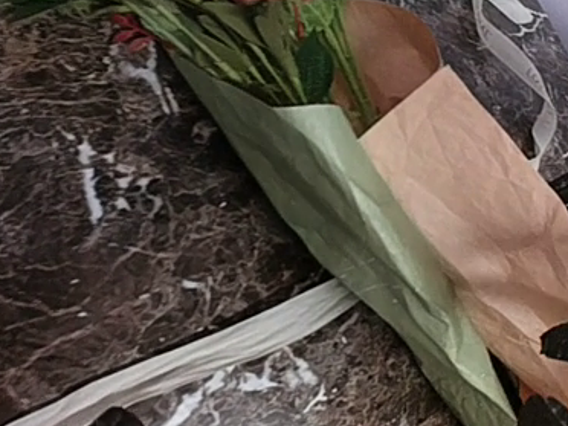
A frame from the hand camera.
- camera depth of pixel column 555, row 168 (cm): 48.9
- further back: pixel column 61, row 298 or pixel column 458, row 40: pixel column 458, row 40
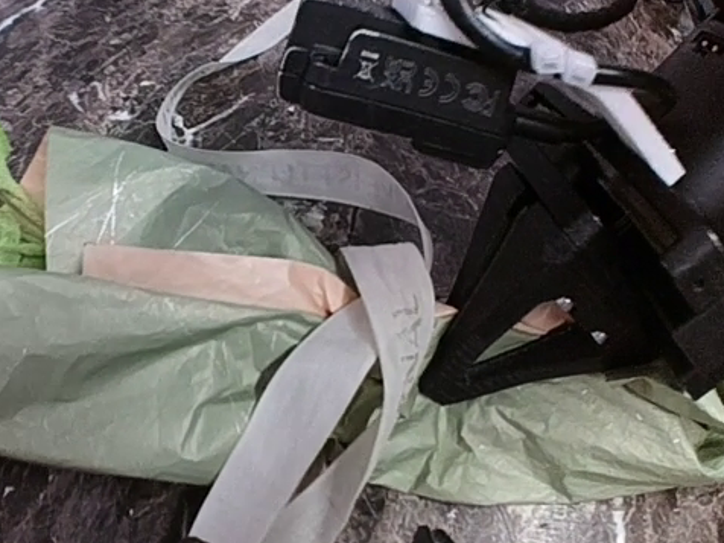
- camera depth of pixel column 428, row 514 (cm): 17.5
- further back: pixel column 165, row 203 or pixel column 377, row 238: pixel column 377, row 238
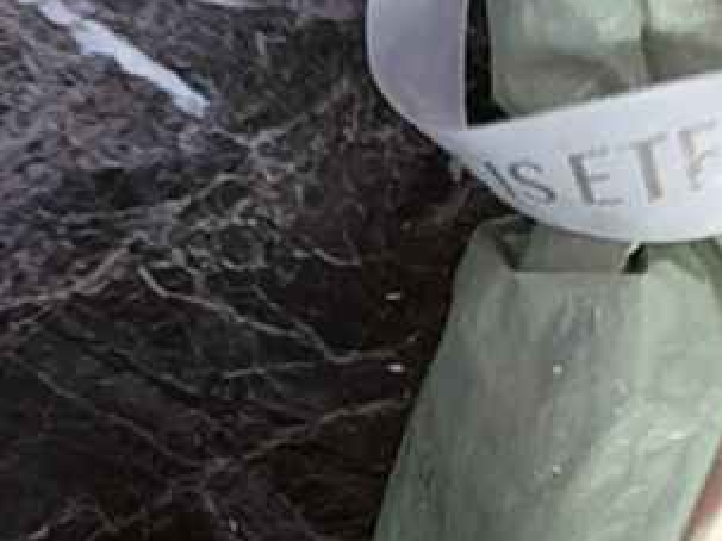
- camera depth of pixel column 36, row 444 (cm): 14.5
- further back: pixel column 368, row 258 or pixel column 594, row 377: pixel column 368, row 258
